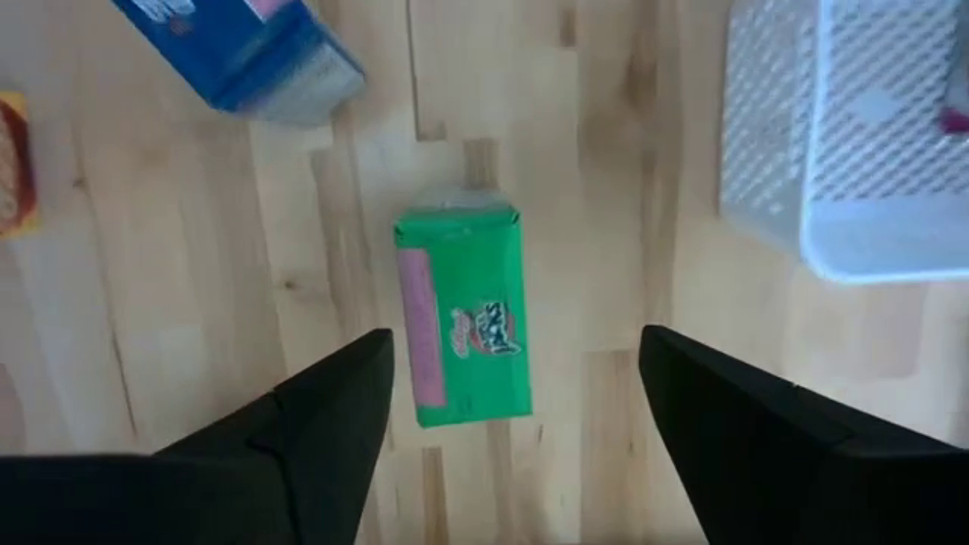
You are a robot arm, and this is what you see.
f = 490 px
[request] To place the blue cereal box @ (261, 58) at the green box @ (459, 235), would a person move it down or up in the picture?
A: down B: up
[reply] A: down
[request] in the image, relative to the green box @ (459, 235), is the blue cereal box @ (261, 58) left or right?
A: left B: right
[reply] A: left
